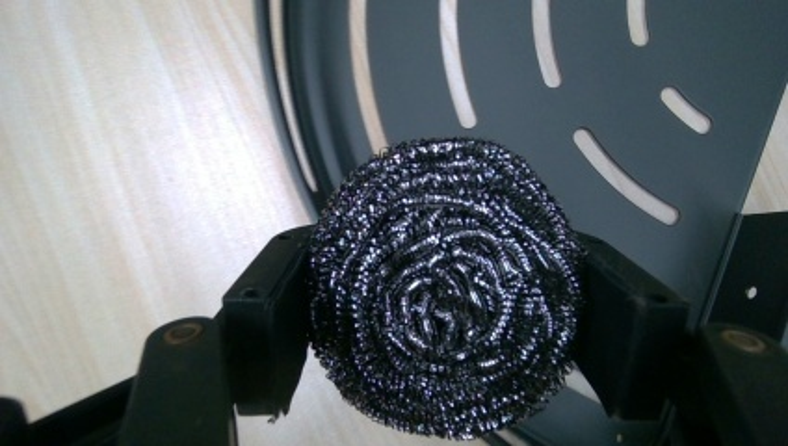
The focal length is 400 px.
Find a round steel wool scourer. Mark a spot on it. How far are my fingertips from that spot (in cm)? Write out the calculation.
Where the fingertips would meet: pixel (425, 253), depth ≈ 11.2 cm
Round steel wool scourer: pixel (446, 251), depth ≈ 7.0 cm
Ahead = object depth - fingertip depth = 7.0 - 11.2 = -4.2 cm
Right of the fingertips ≈ 0.0 cm
Down from the fingertips ≈ -0.3 cm
Distance = sqrt(ahead^2 + right^2 + down^2) = sqrt((-4.2)^2 + 0.0^2 + (-0.3)^2) = 4.2 cm
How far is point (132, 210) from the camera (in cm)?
18.3
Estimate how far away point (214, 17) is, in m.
0.18
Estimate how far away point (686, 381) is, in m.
0.06
